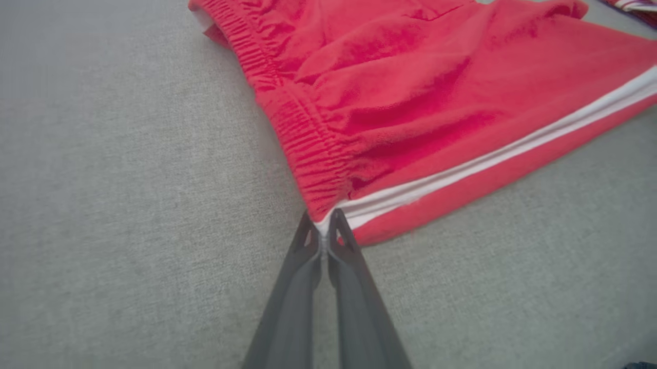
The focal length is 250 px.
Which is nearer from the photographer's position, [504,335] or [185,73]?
[504,335]

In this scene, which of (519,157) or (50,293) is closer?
(50,293)

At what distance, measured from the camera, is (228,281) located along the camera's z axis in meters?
0.104

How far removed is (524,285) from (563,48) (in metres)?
0.174

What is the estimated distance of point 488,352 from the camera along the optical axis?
0.343 feet

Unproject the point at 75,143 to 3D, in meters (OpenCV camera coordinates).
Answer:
(-0.133, -0.019, 0.129)

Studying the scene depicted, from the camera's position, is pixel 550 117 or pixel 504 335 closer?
pixel 504 335

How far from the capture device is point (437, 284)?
0.373ft

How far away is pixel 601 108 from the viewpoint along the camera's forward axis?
15.2 cm

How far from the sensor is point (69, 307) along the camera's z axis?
0.092 meters

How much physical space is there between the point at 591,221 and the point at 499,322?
8.8 cm

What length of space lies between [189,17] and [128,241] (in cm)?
18.6

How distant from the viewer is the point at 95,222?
10.9 centimetres

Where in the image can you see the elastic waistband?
(302, 138)

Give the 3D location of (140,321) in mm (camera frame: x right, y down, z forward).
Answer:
(-71, 55, 94)

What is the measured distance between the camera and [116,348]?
0.089 metres

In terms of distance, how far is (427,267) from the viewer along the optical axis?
11.6cm

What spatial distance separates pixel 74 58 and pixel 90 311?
0.591 feet
